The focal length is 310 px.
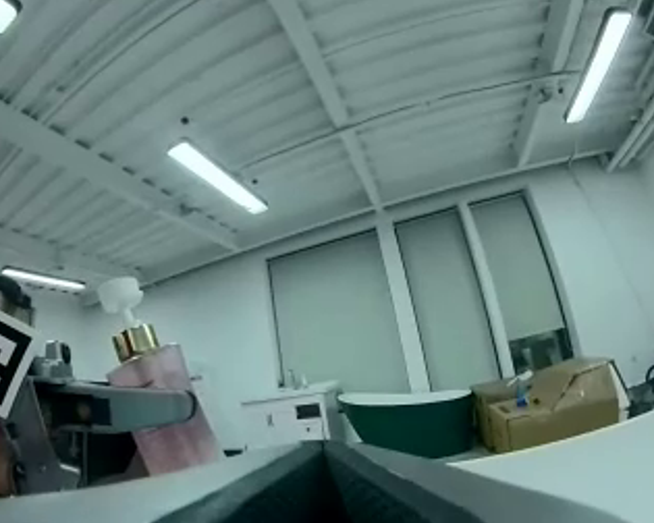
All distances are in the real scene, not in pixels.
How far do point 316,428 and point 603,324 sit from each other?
3.450m

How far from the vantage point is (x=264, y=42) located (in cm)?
187.7

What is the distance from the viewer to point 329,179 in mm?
3534

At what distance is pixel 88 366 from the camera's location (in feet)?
16.171

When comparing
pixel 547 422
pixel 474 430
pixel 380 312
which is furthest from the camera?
pixel 380 312

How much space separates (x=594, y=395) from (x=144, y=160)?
13.283 feet

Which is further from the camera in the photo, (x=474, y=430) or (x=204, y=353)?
(x=204, y=353)

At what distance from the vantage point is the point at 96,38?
1.484 metres

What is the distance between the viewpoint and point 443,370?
344.8cm

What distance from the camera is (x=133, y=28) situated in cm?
152.1

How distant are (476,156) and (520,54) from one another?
146.0cm

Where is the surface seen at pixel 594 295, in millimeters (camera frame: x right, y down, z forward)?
(3094, 338, 2967)

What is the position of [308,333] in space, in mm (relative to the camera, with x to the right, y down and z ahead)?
(-247, 944, 4037)

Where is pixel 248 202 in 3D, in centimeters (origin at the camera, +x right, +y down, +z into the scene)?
(-76.1, -57.9, 297.2)

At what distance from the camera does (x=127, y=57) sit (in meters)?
1.698

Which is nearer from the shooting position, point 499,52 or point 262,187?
point 499,52

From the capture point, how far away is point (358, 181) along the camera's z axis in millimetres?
3658

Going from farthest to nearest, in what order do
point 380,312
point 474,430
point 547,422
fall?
point 380,312 → point 474,430 → point 547,422

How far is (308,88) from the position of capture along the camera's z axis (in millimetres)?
2318

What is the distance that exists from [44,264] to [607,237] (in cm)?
733.0

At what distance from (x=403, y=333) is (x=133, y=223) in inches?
141.79

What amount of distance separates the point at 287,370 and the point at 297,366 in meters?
0.156

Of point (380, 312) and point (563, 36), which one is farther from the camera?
point (380, 312)
